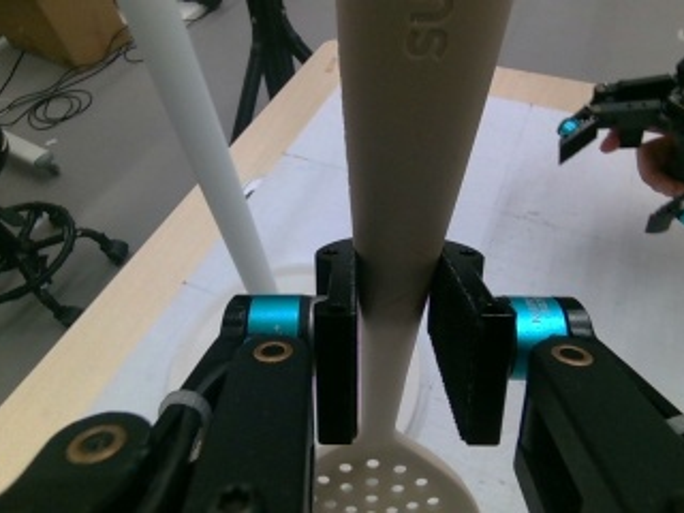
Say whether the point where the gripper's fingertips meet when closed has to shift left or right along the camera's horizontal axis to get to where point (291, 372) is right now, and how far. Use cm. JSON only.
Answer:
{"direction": "left", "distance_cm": 1.9}

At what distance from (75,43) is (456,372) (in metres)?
2.295

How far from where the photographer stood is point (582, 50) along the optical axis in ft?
5.710

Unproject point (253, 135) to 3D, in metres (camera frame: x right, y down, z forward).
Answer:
(-0.115, -0.156, 0.602)

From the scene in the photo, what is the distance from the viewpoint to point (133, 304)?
0.449 metres

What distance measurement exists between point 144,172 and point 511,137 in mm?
1332

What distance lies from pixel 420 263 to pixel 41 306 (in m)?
1.465

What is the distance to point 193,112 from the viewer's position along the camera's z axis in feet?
0.622

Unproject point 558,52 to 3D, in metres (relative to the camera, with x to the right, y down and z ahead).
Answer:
(0.829, -0.780, 1.746)

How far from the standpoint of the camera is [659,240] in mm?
449

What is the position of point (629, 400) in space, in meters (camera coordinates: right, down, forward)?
(0.036, 0.018, 0.058)

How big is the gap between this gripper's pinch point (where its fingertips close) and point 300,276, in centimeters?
33.0

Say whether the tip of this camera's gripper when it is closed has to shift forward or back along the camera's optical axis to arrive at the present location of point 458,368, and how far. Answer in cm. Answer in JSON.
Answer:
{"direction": "back", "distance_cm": 3.1}

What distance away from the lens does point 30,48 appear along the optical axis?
203.8cm

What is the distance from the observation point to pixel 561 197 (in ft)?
1.613

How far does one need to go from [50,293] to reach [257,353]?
1.332m

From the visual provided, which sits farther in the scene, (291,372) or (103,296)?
(103,296)

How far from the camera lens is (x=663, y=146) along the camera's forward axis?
15.22 inches

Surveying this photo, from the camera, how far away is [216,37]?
6.670 ft

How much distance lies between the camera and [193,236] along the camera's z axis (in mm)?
499

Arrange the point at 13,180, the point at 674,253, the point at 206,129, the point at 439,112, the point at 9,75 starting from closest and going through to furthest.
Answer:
the point at 439,112, the point at 206,129, the point at 674,253, the point at 13,180, the point at 9,75

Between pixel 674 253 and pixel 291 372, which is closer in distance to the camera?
pixel 291 372

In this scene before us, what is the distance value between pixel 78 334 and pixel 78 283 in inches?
39.54

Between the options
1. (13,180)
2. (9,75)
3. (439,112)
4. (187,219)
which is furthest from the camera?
(9,75)

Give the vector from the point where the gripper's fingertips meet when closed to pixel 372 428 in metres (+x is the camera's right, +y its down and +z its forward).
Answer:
(-0.001, 0.054, 0.051)

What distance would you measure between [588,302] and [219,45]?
1.984m

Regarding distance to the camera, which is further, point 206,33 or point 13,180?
point 206,33
